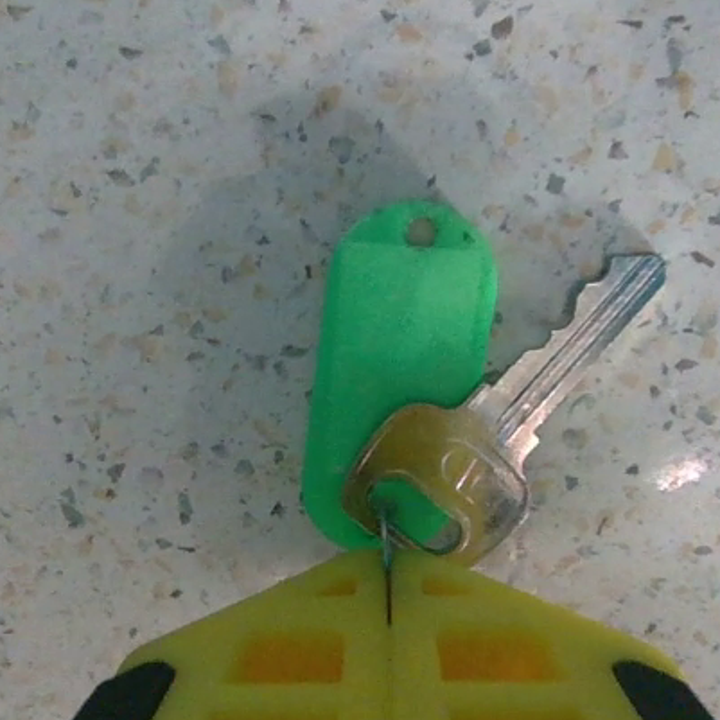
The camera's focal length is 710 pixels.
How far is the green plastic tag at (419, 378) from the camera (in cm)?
9.4
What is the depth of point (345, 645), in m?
0.07
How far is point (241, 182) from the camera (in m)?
0.09
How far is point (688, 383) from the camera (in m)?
0.10
